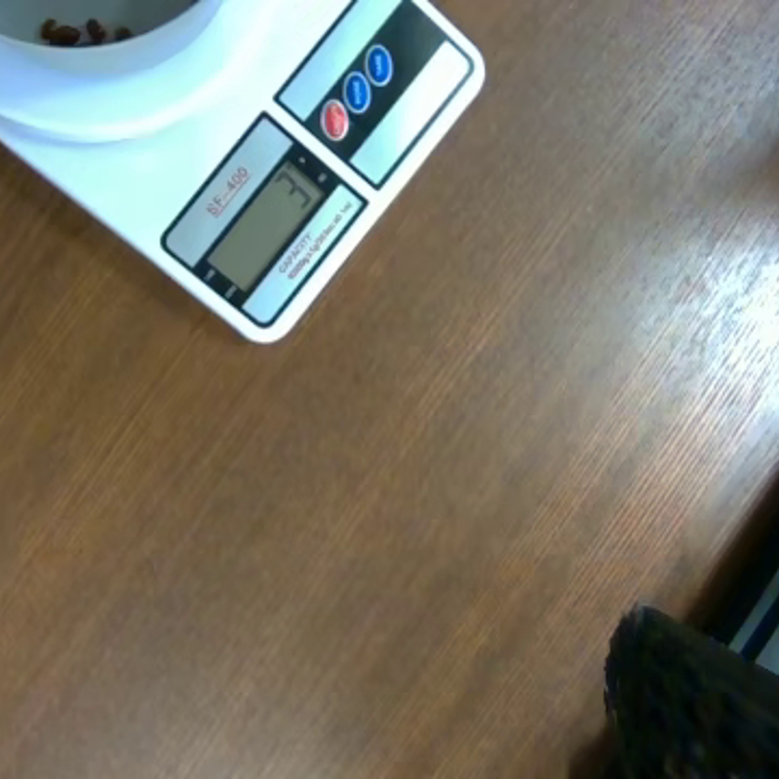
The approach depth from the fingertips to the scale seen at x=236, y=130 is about 9 in.
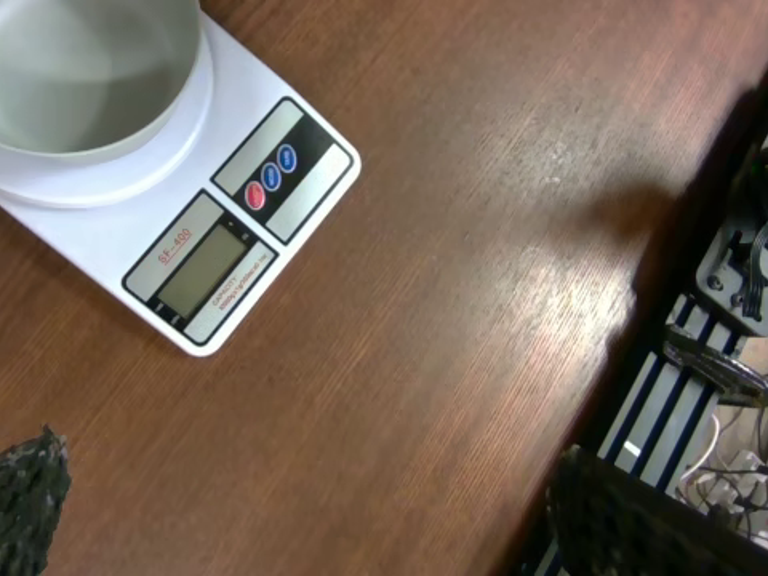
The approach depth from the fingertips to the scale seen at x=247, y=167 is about 9 in.
